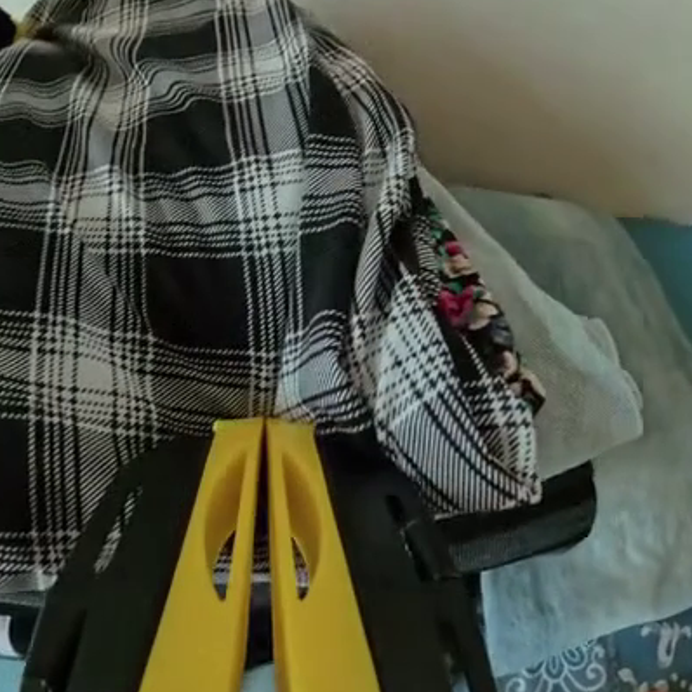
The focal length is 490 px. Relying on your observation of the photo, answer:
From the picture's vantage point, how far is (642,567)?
1.228 ft

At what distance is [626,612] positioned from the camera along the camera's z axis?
351 millimetres

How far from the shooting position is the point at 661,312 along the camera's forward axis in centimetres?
55.0

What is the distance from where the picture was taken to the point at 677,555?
0.387 m

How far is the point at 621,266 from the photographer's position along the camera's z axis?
0.575m

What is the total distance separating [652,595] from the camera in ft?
1.196

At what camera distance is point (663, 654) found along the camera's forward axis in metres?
0.392

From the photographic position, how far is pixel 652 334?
20.70 inches
